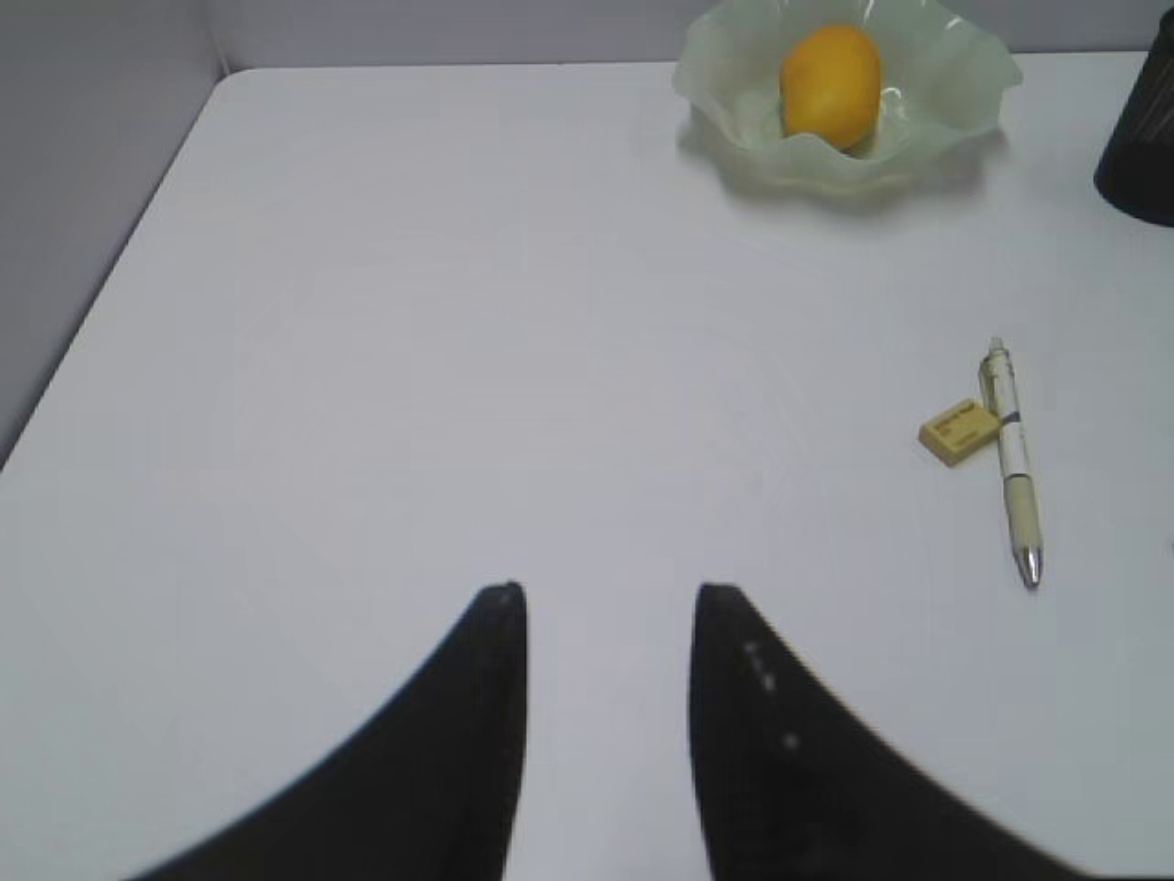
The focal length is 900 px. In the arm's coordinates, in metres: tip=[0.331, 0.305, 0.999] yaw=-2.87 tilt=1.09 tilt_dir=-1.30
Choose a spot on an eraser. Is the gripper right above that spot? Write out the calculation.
Eraser: at (963, 430)
Where the gripper would land: below the picture
Gap right in the picture ≈ 0.174 m
Gap up in the picture ≈ 0.222 m
Picture right, in the arm's axes = (cos(yaw), sin(yaw)) = (cos(-2.87), sin(-2.87)) = (-0.963, -0.268)
Picture up, in the arm's axes = (-sin(yaw), cos(yaw)) = (0.268, -0.963)
Move = gap right * picture right + gap up * picture up = 0.174 * (-0.963, -0.268) + 0.222 * (0.268, -0.963) = (-0.108, -0.260) m
New position = tip + move = (0.331, 0.305) + (-0.108, -0.260) = (0.223, 0.045) m
Distance to move = sqrt((-0.108)^2 + (-0.260)^2) = 0.282 m
Lined up (within 0.02 m)? 0.282 >= 0.02, so no
